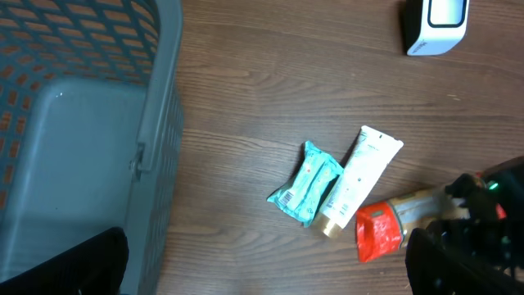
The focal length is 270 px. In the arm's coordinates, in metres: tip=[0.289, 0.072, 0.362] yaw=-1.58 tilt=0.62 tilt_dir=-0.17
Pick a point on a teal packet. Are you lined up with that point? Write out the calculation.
Teal packet: pixel (295, 197)
Where the gripper would land, going straight down: (237, 199)
Offset right in the picture ≈ 0.096 m
Offset up in the picture ≈ 0.006 m
Picture right, in the arm's axes = (cos(yaw), sin(yaw)) = (cos(-1.58), sin(-1.58)) = (-0.009, -1.000)
Picture up, in the arm's axes = (-sin(yaw), cos(yaw)) = (1.000, -0.009)
Move = offset right × picture right + offset up × picture up = 0.096 × (-0.009, -1.000) + 0.006 × (1.000, -0.009) = (0.005, -0.096) m
Goal = tip + move = (0.289, 0.072) + (0.005, -0.096) = (0.294, -0.024) m
Length of the move = √(0.005² + (-0.096)²) = 0.096 m
Lined up (within 0.02 m)? 0.096 ≥ 0.02, so no
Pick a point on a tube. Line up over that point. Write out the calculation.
Tube: pixel (377, 147)
Where the gripper would land, going straight down: (237, 199)
Offset right in the picture ≈ 0.239 m
Offset up in the picture ≈ 0.092 m
Picture right, in the arm's axes = (cos(yaw), sin(yaw)) = (cos(-1.58), sin(-1.58)) = (-0.009, -1.000)
Picture up, in the arm's axes = (-sin(yaw), cos(yaw)) = (1.000, -0.009)
Move = offset right × picture right + offset up × picture up = 0.239 × (-0.009, -1.000) + 0.092 × (1.000, -0.009) = (0.090, -0.240) m
Goal = tip + move = (0.289, 0.072) + (0.090, -0.240) = (0.379, -0.168) m
Length of the move = √(0.090² + (-0.240)²) = 0.256 m
Lined up before moving (within 0.02 m)? 0.256 ≥ 0.02, so no
